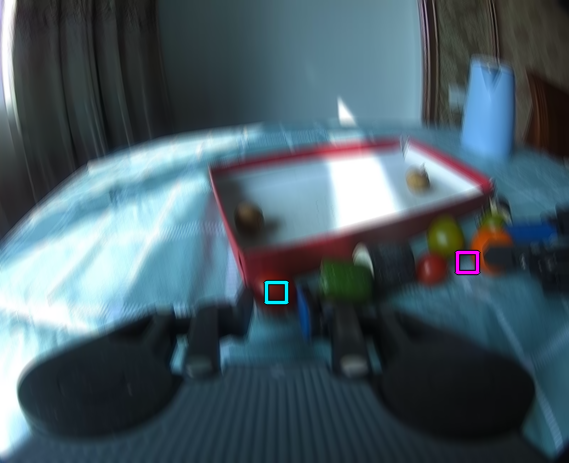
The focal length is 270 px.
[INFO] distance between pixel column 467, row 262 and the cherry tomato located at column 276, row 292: 6.8 in
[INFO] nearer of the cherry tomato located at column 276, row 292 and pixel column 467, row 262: the cherry tomato located at column 276, row 292
